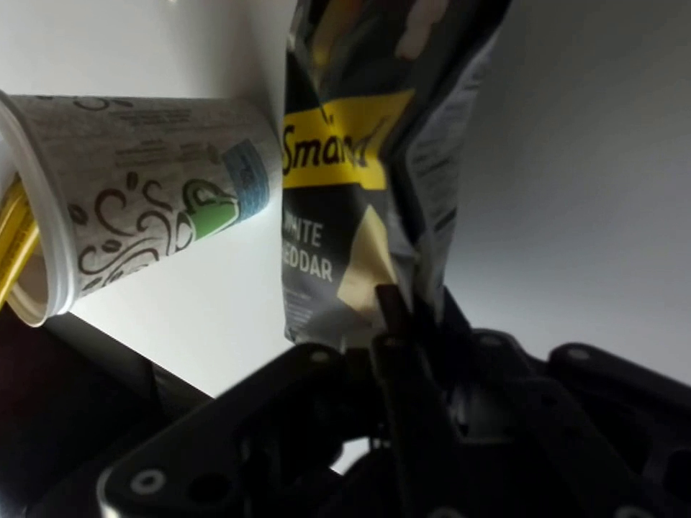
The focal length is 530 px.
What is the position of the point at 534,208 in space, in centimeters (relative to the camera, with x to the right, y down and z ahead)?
(6.1, -1.6, 17.7)

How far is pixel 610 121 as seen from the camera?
0.155m

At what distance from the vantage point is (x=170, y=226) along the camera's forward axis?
0.204 metres

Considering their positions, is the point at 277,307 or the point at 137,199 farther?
the point at 277,307

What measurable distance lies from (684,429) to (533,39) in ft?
0.375

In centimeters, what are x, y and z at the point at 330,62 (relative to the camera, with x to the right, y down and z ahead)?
(-0.4, -5.5, 14.8)

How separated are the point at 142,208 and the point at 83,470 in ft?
3.340

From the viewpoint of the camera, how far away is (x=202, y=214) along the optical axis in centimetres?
21.8

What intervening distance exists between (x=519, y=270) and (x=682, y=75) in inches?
2.88

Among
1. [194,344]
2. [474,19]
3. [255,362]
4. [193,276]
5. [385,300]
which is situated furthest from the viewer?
[194,344]

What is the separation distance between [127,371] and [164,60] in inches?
40.05

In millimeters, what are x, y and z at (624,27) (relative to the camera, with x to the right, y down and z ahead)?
(74, -62, 147)

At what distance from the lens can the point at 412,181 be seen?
13.6 cm

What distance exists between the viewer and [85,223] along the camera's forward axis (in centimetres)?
17.4

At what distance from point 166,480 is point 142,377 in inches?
45.02

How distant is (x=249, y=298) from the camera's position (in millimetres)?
301

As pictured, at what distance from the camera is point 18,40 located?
16.71 inches

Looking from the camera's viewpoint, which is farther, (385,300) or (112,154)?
(112,154)

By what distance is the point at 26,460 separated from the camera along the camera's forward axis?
1.064 m

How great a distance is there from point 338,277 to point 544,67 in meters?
0.089

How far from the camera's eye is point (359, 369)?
0.412ft

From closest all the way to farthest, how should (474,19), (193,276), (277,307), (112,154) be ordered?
(474,19) → (112,154) → (277,307) → (193,276)

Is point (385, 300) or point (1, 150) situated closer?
point (385, 300)
